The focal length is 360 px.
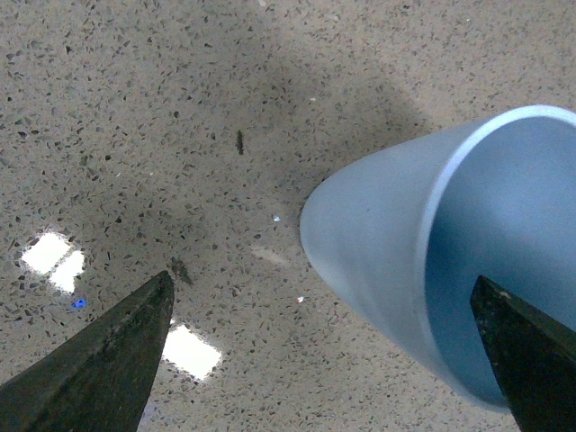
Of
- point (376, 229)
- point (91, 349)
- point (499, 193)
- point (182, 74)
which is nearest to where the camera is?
point (91, 349)

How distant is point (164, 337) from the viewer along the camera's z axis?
96mm

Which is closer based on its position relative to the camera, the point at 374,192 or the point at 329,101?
the point at 374,192

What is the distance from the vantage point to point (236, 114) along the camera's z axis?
0.164m

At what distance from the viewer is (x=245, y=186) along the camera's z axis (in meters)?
0.167

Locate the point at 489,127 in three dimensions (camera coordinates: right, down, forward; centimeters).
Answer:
(4.5, -2.1, 8.0)

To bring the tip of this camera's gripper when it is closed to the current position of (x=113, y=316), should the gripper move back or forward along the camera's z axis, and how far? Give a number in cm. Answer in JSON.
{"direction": "back", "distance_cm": 2.2}

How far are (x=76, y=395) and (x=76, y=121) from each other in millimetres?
117

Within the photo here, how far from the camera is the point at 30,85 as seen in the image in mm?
137

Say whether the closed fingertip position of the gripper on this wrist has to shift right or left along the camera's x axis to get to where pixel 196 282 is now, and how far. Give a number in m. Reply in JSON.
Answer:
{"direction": "left", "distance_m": 0.050}

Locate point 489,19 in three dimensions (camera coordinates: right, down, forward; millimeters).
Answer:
(122, -122, 215)

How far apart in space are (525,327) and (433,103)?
0.155 m

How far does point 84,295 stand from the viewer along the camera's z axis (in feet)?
0.481

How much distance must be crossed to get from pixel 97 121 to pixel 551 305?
179 millimetres

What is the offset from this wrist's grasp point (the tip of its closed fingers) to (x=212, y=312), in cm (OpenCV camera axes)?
(-4.3, 2.1, 6.4)

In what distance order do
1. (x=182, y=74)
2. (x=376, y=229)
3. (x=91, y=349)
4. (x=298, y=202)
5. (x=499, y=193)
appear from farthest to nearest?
1. (x=298, y=202)
2. (x=182, y=74)
3. (x=499, y=193)
4. (x=376, y=229)
5. (x=91, y=349)

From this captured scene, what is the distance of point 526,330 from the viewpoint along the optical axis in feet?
0.266

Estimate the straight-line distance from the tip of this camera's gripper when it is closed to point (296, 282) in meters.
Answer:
0.078

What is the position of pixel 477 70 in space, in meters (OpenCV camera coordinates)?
(0.114, -0.090, 0.214)

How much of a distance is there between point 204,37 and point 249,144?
0.050m

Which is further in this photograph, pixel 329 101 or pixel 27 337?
pixel 329 101

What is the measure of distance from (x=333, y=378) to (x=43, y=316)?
0.454 feet

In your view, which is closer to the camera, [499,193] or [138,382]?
[138,382]

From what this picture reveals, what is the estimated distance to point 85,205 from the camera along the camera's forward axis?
0.475ft

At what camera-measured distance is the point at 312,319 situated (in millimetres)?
183

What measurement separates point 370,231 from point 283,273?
8.7 centimetres

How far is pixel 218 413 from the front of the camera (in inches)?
6.65
